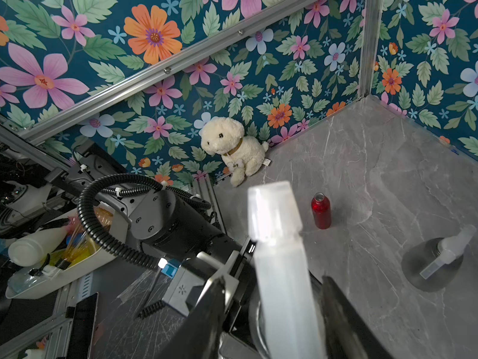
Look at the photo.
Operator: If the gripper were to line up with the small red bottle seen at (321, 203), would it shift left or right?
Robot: Right
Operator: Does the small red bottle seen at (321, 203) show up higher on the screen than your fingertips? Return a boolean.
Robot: True
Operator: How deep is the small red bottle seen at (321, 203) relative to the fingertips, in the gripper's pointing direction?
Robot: 34.6 centimetres
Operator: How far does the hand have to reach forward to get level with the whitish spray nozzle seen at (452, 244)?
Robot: 17.3 centimetres
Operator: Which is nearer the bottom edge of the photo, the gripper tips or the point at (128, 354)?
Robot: The point at (128, 354)
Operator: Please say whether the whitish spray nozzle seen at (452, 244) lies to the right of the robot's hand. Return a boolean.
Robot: True
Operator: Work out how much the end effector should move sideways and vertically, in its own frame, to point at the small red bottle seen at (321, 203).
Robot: 13.0 centimetres to the right; 18.7 centimetres down
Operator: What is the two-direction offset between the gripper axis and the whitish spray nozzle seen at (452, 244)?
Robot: 28.6 centimetres to the right; 14.1 centimetres down
